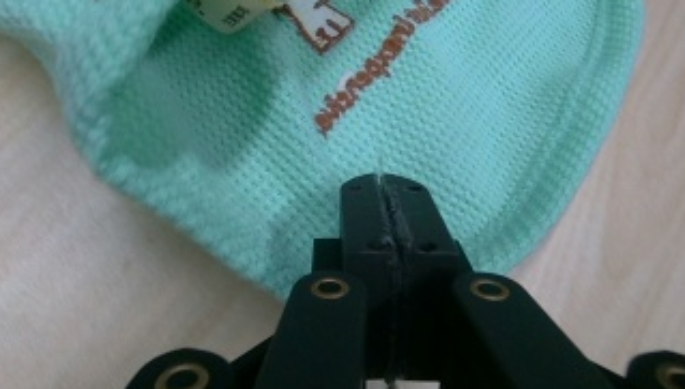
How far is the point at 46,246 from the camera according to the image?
3.83 inches

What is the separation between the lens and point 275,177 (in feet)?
0.308

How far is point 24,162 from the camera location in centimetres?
10.1

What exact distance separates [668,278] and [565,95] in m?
0.060

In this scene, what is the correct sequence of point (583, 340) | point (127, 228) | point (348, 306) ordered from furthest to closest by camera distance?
1. point (583, 340)
2. point (127, 228)
3. point (348, 306)

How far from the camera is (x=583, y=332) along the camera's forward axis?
0.121 metres

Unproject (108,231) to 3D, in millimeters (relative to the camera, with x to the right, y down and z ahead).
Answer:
(-48, 7, 95)

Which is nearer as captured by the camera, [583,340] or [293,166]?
[293,166]

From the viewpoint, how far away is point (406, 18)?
0.386 feet

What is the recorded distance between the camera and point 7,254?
9.5cm

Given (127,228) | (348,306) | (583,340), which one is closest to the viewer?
(348,306)

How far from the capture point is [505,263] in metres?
0.099

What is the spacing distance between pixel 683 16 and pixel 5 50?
214 millimetres

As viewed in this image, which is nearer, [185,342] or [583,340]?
[185,342]

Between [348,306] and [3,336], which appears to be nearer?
[348,306]

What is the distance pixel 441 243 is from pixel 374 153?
3.1 centimetres

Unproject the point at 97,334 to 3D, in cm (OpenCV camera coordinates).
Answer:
(-5.0, 2.8, 9.4)

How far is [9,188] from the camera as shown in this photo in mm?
99

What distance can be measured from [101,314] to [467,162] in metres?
0.085

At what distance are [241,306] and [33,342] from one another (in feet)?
0.144

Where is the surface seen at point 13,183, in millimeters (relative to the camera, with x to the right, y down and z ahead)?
(-71, -2, 100)

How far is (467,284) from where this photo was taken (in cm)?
7.1

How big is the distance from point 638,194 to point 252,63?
11.8 centimetres
